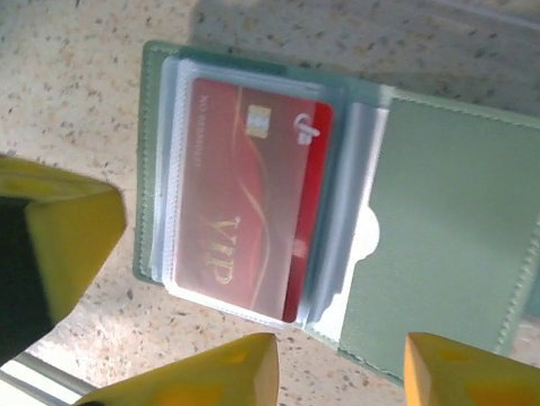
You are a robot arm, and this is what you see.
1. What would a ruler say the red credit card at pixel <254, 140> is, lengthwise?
~8.5 cm
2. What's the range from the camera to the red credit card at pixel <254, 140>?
~16.1 cm
